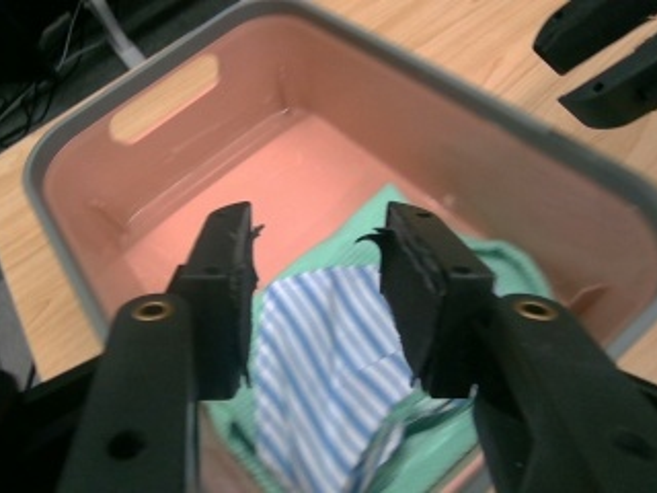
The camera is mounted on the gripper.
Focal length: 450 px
Operator: Find the distance between the spot at pixel x=27, y=317 and the camera.
Robot: 287 millimetres
Operator: the depth at the spot at pixel x=362, y=397?
Robot: 201 millimetres
Operator: Distance of the spot at pixel x=350, y=249 from the lens?
Robot: 244 millimetres
Operator: From where this photo was taken, how far away is the spot at pixel x=276, y=157?
Robot: 322 millimetres
Operator: The spot at pixel x=218, y=192 to the spot at pixel x=489, y=179, how far?
Robot: 179 millimetres
Operator: Is the spot at pixel x=46, y=397 nearer to the camera than the spot at pixel x=489, y=179, or the other way round?
Robot: the spot at pixel x=46, y=397
